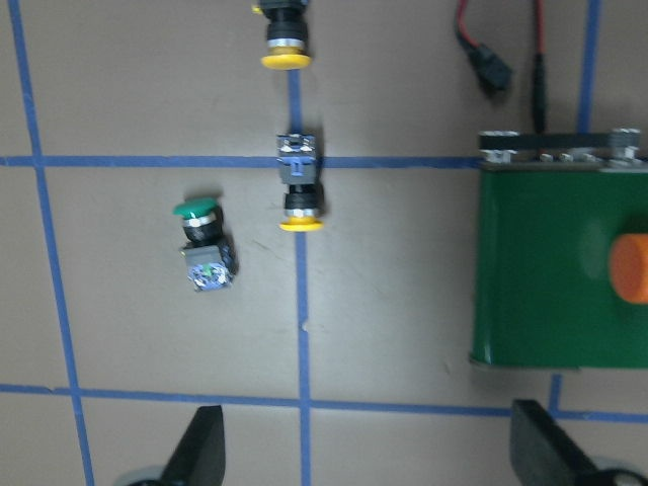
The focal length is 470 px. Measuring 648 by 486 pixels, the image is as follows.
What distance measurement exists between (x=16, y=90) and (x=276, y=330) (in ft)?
1.046

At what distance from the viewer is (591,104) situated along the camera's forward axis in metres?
0.381

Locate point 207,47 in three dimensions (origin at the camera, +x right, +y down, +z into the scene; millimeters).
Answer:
(-101, -166, 394)

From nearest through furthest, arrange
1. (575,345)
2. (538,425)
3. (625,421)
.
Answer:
(538,425) < (575,345) < (625,421)

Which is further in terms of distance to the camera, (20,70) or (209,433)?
(20,70)

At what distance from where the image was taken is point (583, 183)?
1.080 ft

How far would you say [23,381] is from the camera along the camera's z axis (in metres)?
0.490

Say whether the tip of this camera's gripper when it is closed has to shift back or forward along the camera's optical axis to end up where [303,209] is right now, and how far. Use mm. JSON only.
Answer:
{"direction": "forward", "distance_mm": 226}

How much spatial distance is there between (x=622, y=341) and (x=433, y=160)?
0.202m

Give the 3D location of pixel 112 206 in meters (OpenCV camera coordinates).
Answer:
(-0.198, -0.036, 0.435)

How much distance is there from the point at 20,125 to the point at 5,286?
16.1cm

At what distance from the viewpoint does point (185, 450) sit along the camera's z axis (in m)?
0.119

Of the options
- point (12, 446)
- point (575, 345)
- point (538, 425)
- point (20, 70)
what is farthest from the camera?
point (12, 446)

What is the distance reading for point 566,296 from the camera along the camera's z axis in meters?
0.350

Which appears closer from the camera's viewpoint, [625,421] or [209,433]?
[209,433]

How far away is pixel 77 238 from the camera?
1.463ft

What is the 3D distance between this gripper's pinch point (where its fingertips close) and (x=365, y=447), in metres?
0.350

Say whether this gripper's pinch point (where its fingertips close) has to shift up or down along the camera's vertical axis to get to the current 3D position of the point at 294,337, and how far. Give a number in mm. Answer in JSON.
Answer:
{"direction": "down", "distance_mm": 32}

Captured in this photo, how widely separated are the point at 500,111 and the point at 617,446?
343mm

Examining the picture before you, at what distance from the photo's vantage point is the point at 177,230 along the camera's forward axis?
437mm

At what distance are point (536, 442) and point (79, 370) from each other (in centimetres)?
47.7

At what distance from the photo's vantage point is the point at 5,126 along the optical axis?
424mm

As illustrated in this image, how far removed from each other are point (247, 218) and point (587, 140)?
0.281 meters

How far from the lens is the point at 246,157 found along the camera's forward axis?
1.364ft

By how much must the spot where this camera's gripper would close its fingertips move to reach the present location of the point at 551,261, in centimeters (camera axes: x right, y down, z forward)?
(15.2, -4.5, 18.4)

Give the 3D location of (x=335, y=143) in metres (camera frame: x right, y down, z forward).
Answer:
(0.008, -0.088, 0.406)
